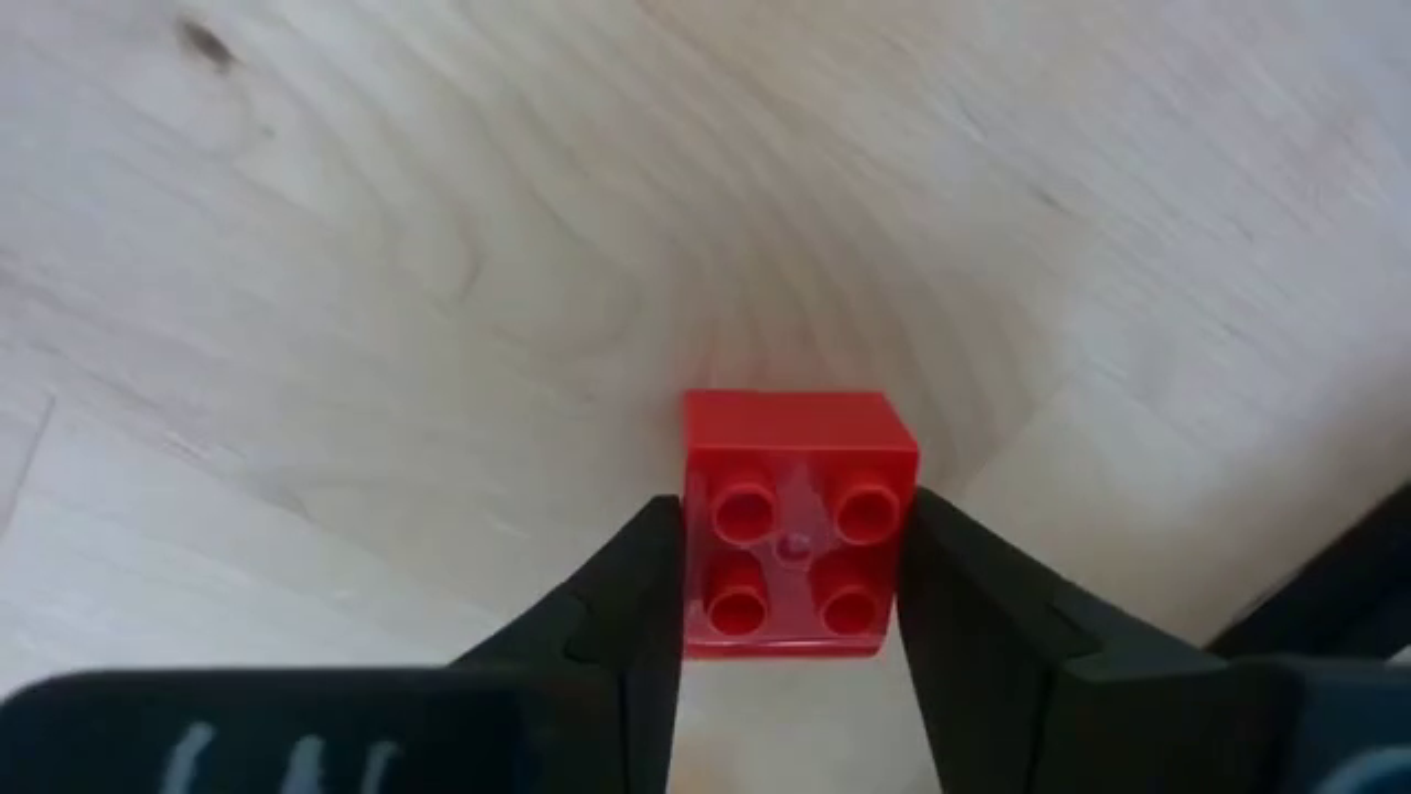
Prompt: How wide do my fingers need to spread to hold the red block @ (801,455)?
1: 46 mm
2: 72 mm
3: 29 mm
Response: 3

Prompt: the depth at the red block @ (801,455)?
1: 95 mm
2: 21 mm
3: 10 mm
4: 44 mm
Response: 1

